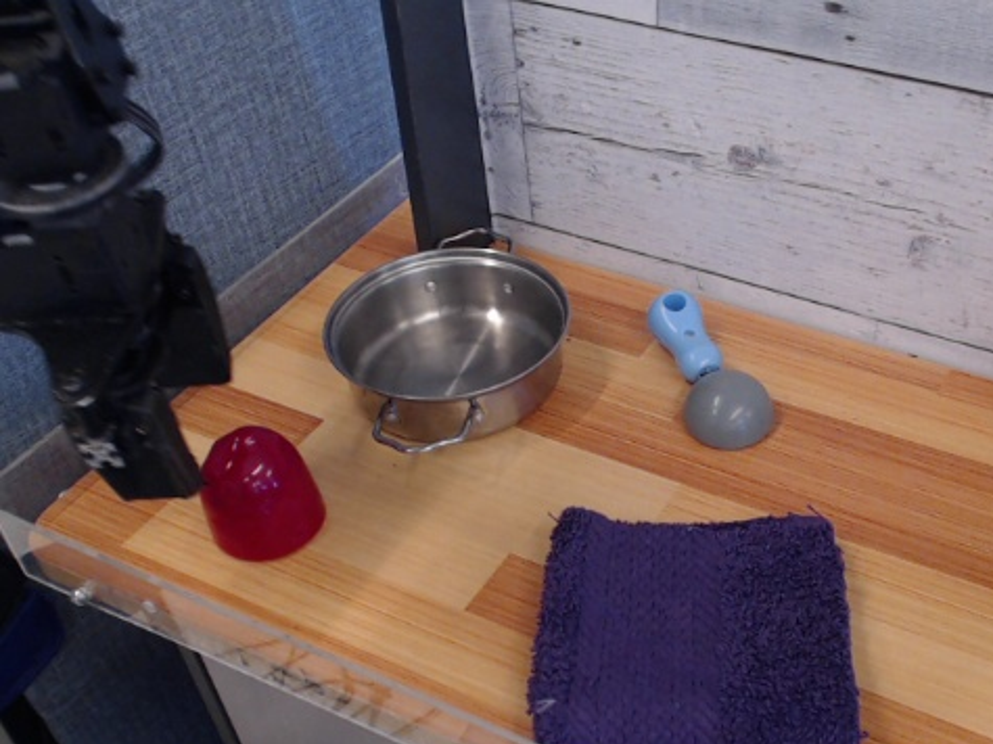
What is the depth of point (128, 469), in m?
0.416
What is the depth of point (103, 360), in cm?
37.8
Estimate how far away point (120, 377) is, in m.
0.399
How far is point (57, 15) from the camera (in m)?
0.321
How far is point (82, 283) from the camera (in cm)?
37.9
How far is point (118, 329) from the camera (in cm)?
38.7
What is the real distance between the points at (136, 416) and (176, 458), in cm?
2.4
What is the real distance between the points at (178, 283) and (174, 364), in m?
0.039
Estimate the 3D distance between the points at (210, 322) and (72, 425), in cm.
7.3
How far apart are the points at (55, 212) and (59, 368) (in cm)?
4.8
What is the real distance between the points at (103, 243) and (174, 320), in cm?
8.0
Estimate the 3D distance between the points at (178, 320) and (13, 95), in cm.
12.1
